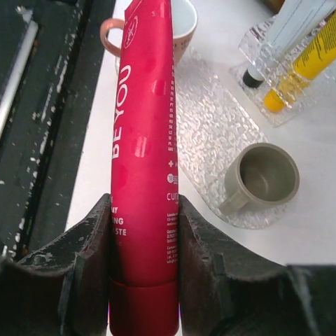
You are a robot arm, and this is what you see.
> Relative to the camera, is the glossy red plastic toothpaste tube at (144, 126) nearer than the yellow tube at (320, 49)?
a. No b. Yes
b
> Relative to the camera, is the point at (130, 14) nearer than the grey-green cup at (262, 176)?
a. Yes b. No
a
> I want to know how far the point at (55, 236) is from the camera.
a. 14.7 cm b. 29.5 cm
b
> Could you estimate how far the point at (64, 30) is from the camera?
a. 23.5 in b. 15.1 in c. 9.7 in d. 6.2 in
b
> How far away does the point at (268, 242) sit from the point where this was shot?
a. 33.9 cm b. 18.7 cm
a
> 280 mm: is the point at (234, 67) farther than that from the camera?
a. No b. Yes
b
